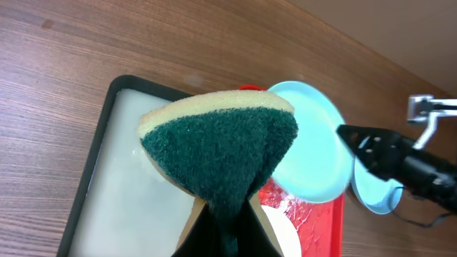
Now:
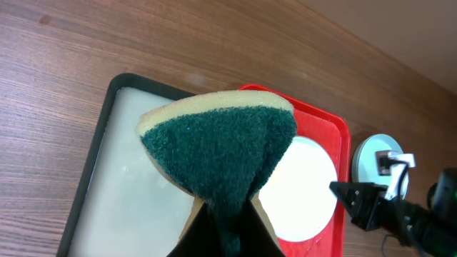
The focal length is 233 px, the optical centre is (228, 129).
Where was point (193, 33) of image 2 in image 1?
[192, 36]
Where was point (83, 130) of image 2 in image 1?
[84, 131]
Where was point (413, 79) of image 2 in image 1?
[409, 80]
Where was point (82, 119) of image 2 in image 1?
[83, 120]
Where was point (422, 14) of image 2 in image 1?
[415, 16]
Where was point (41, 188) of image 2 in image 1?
[43, 188]
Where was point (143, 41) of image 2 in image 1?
[143, 44]
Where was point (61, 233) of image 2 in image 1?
[61, 232]
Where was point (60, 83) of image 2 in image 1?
[61, 85]
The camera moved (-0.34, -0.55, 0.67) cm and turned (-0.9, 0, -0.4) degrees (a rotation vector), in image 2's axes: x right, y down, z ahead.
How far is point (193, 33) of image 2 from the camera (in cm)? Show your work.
In image 1: (192, 36)
Lens distortion: small
Corrected for the turn = (192, 36) rotated by (0.9, 0, 0.4) degrees = (192, 31)
Shift in y = 31 - 33 = -2 px, too small to triangulate
Depth ≈ 39.8 cm
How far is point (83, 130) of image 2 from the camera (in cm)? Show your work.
In image 1: (84, 131)
Lens distortion: small
Corrected for the turn = (84, 131) rotated by (0.9, 0, 0.4) degrees = (84, 126)
Shift in y = 126 - 130 = -4 px, too small to triangulate
Depth ≈ 31.0 cm
